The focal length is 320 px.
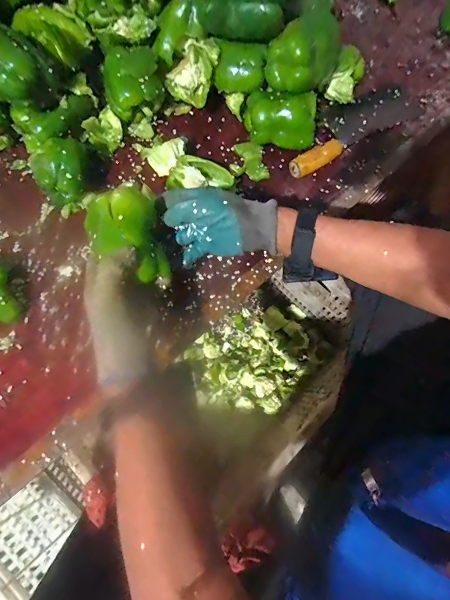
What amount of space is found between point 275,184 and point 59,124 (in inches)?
12.96

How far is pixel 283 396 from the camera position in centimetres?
66.8

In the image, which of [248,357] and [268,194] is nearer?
[268,194]

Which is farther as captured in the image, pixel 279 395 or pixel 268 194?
pixel 279 395

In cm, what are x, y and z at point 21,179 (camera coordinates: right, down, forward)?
(-32.1, -19.0, 50.7)

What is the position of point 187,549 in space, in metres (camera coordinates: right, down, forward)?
(-0.030, 0.203, 0.262)

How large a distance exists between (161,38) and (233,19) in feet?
0.384

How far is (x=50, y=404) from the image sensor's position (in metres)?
0.423

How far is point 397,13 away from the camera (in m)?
0.573

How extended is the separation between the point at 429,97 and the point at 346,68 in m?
0.168

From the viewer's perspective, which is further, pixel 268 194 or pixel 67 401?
pixel 268 194

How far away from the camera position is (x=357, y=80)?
0.509 m

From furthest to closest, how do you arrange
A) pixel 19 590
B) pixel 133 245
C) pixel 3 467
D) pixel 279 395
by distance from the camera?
pixel 279 395 → pixel 19 590 → pixel 3 467 → pixel 133 245

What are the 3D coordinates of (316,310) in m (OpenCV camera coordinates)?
(0.199, 0.023, 0.695)

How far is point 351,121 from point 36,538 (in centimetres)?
89.0

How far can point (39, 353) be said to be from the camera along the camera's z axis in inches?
17.40

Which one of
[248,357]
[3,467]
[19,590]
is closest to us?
[3,467]

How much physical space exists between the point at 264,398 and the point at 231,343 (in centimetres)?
15.4

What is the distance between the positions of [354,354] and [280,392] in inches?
11.45

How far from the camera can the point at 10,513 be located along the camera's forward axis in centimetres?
56.9

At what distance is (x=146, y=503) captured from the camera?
28.3 cm

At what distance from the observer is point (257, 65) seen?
1.537 feet

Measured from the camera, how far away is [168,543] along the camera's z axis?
26.0 cm
